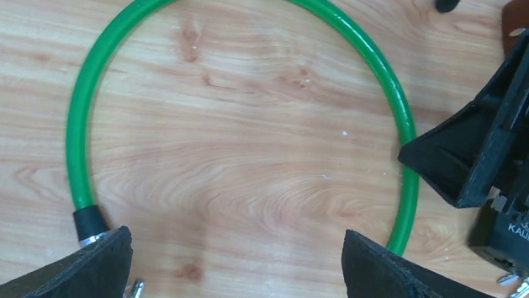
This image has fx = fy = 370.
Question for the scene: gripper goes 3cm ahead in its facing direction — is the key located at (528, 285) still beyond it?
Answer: yes
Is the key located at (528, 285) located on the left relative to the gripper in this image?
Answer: no
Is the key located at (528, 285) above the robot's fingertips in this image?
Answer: no
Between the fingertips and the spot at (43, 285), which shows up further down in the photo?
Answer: the spot at (43, 285)
